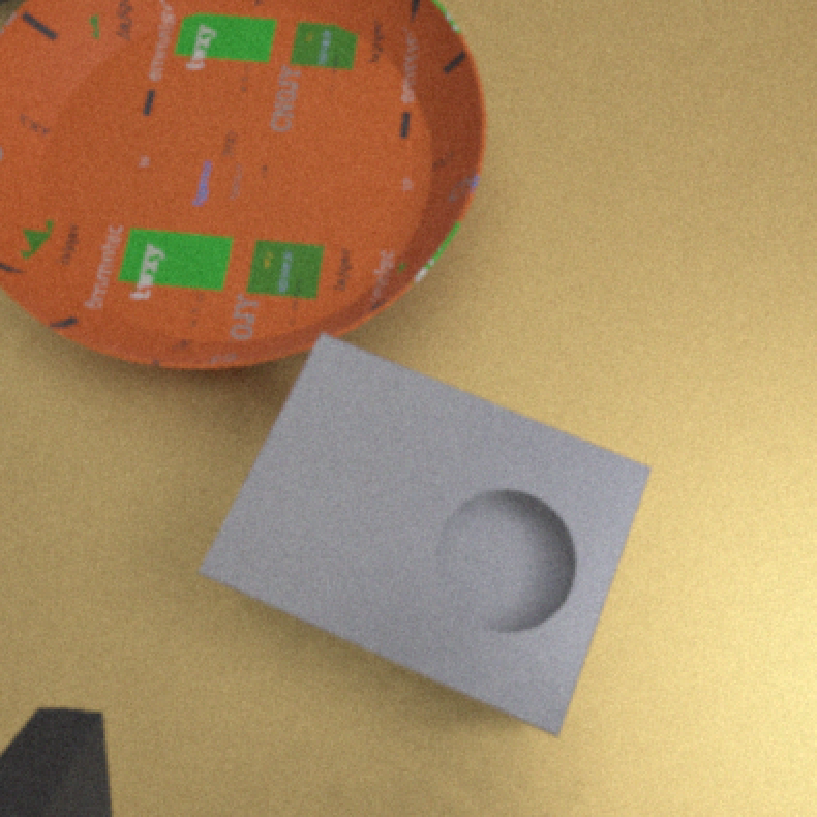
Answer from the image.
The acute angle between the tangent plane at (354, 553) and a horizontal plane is 0 deg.
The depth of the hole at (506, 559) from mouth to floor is 10 mm.
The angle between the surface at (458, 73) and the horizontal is 59 deg.
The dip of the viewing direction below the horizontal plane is 73 deg.
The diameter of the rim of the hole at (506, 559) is 26 mm.
